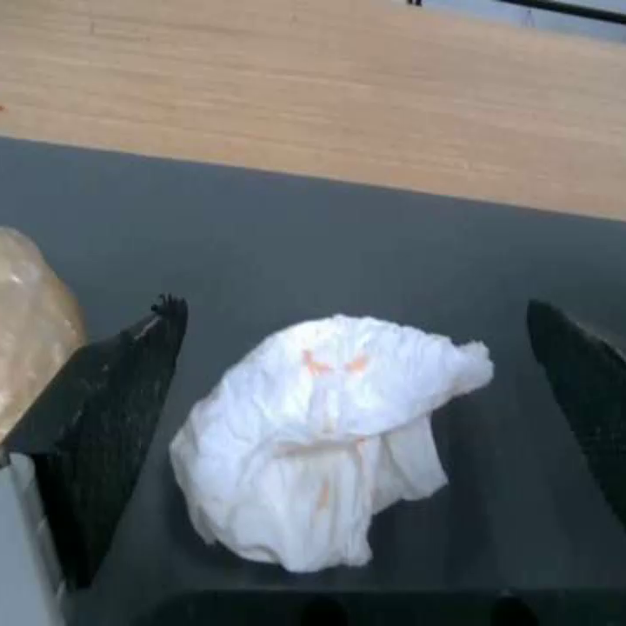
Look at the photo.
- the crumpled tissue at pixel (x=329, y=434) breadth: 6.1 centimeters
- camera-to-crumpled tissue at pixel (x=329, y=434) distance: 10.3 centimeters
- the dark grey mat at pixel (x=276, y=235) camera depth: 19.0 centimeters
